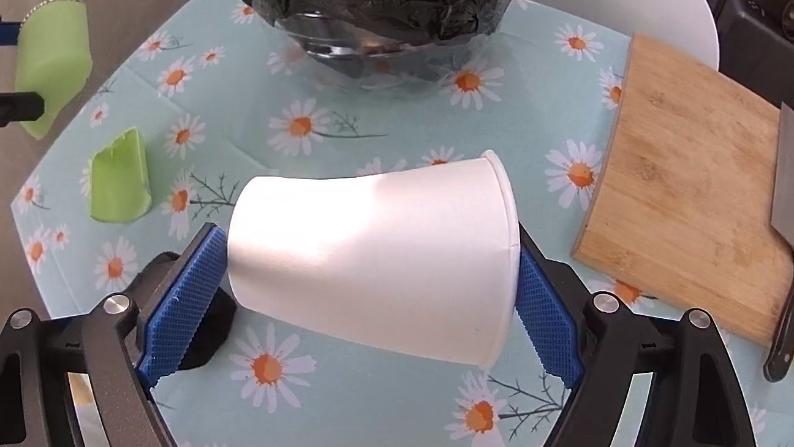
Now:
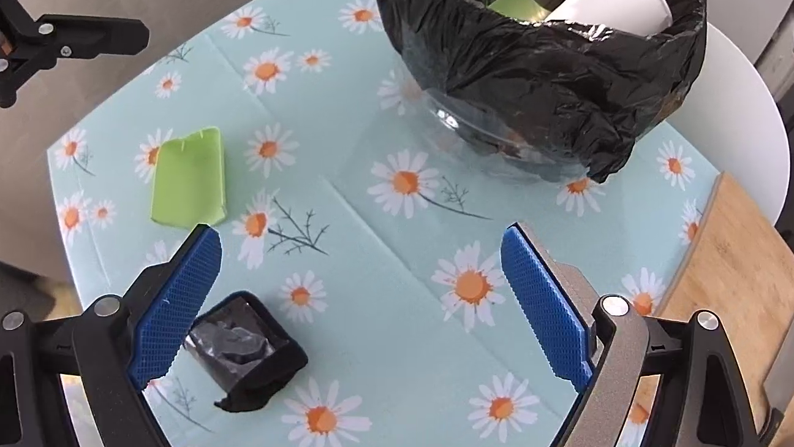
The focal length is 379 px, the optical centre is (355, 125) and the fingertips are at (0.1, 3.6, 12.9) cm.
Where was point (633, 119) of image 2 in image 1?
out of view
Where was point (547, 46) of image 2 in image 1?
out of view
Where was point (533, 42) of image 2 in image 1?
out of view
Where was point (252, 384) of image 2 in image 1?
[198, 344]
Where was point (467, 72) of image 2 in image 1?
out of view
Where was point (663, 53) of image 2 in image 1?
out of view
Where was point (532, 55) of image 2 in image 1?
out of view
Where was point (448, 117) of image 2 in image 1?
[311, 50]
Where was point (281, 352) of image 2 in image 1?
[218, 306]
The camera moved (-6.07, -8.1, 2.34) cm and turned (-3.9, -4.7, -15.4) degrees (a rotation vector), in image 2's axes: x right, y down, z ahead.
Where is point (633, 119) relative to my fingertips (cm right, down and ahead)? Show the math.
Match in image 1: out of view, so can't triangulate
Estimated depth ≈ 16.5 cm
Right of the camera ≈ 15.1 cm
Down from the camera ≈ -0.3 cm
From the fingertips = (right, down, depth) - fingertips = (15.1, -0.3, 16.5) - (0.1, 3.6, 12.9) = (15.0, -3.9, 3.6) cm
Would closing now pinch that exact spot? no
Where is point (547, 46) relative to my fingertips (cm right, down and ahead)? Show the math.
Match in image 1: out of view, so can't triangulate
Estimated depth ≈ 14.9 cm
Right of the camera ≈ 8.5 cm
Down from the camera ≈ -3.5 cm
From the fingertips = (right, down, depth) - fingertips = (8.5, -3.5, 14.9) - (0.1, 3.6, 12.9) = (8.4, -7.1, 2.0) cm
Would closing now pinch that exact spot? no
